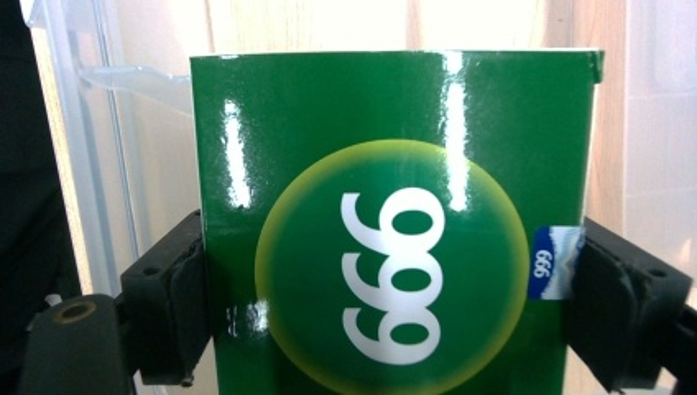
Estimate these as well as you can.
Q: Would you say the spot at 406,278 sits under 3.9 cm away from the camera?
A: Nope.
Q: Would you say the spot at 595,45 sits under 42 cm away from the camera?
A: Yep.
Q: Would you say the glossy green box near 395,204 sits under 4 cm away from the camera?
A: Nope.
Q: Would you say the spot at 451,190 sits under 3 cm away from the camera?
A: Nope.
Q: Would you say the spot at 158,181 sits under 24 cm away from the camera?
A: Yep.
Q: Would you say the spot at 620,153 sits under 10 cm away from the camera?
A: Nope.
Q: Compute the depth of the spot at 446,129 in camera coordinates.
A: 6.7 cm.
